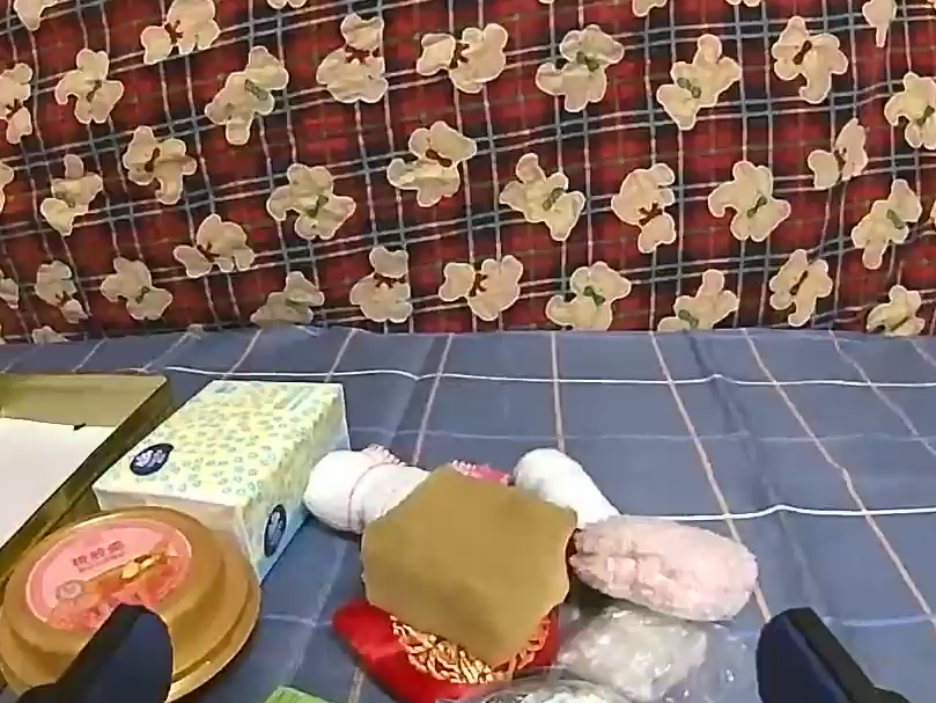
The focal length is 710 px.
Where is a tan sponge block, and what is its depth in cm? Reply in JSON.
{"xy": [469, 558], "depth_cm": 24.1}
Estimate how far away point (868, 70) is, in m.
0.497
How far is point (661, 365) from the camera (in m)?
0.560
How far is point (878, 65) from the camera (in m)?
0.497
